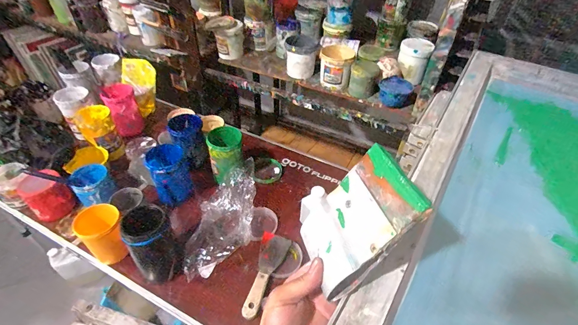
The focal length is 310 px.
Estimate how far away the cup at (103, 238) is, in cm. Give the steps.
Endpoints: (94, 204), (107, 265)
Physical size ≈ 13.6 cm
Apparent size = √((107 - 94)² + (265 - 204)²) = 62 px
Distance from the camera = focal length · physical size / apparent size = 310 · 13.6 / 62 = 68.0 cm
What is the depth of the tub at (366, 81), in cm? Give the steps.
Endpoints: (368, 60), (360, 99)
Physical size ≈ 14.4 cm
Apparent size = √((368 - 360)² + (99 - 60)²) = 40 px
Distance from the camera = focal length · physical size / apparent size = 310 · 14.4 / 40 = 111.6 cm
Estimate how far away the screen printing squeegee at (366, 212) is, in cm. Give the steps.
Endpoints: (321, 288), (427, 197)
Physical size ≈ 13.0 cm
Apparent size = √((427 - 321)² + (288 - 197)²) = 140 px
Distance from the camera = focal length · physical size / apparent size = 310 · 13.0 / 140 = 28.8 cm
